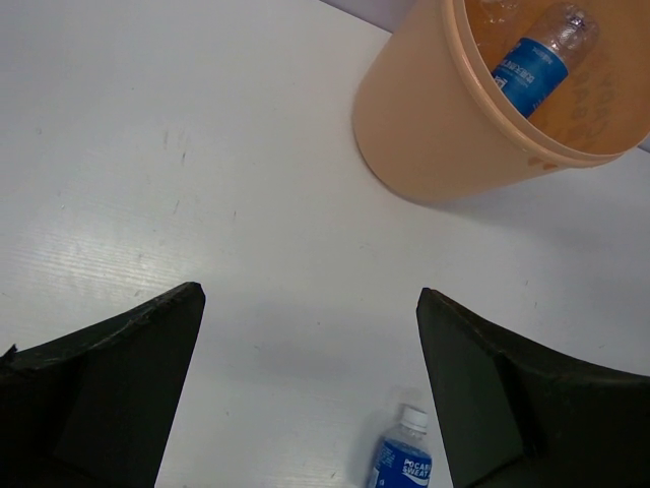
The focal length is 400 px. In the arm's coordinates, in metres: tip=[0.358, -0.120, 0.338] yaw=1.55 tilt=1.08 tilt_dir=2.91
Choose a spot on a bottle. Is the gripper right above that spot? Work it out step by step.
Bottle: pixel (561, 40)
Where the gripper would land: (217, 303)
Offset right in the picture ≈ 0.297 m
Offset up in the picture ≈ 0.260 m
Picture right, in the arm's axes = (cos(yaw), sin(yaw)) = (cos(1.55), sin(1.55)) = (0.021, 1.000)
Picture up, in the arm's axes = (-sin(yaw), cos(yaw)) = (-1.000, 0.021)
Move = offset right · picture right + offset up · picture up = 0.297 · (0.021, 1.000) + 0.260 · (-1.000, 0.021) = (-0.254, 0.302) m
New position = tip + move = (0.358, -0.120) + (-0.254, 0.302) = (0.104, 0.182) m
Distance to move = √((-0.254)² + 0.302²) = 0.395 m
Lined up (within 0.02 m)? 0.395 ≥ 0.02, so no
